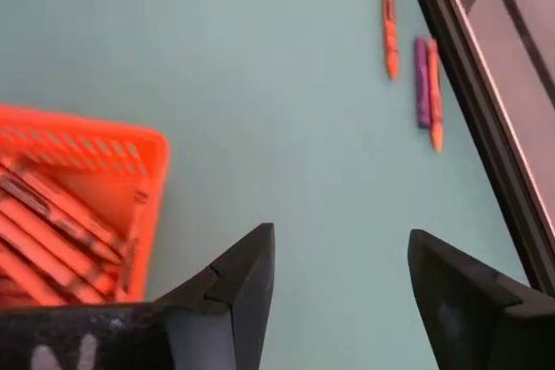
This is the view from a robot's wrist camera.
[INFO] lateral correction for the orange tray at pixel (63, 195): Left 14cm
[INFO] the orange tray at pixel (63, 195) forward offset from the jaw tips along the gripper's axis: 7cm
